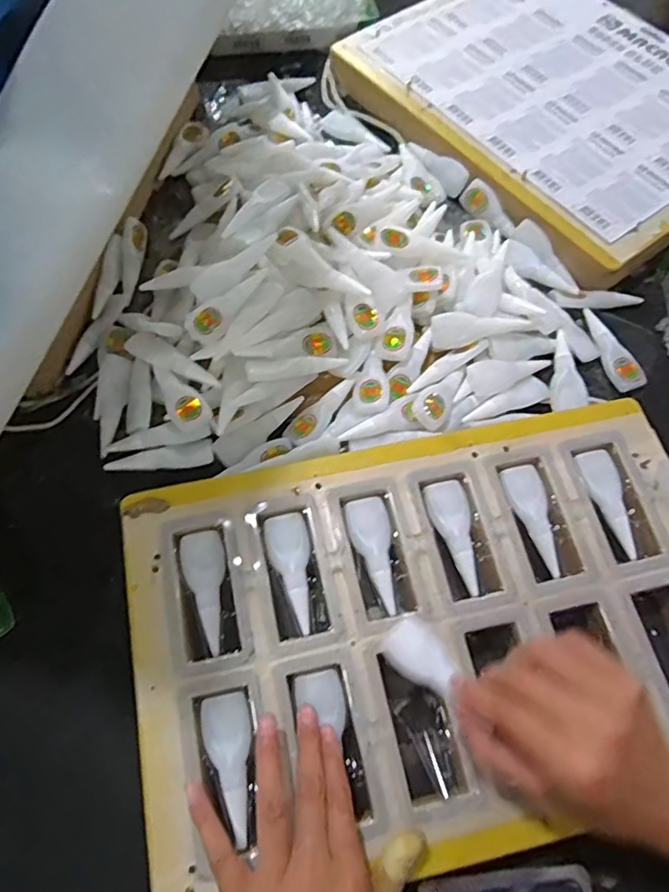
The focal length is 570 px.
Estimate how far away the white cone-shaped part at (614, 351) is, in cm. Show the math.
Edge pixels: (584, 308), (639, 388)
Actual size ≈ 9.0 cm
Apparent size = √((639 - 584)² + (388 - 308)²) = 97 px
Distance = focal length · actual size / apparent size = 570 · 9.0 / 97 = 52.9 cm
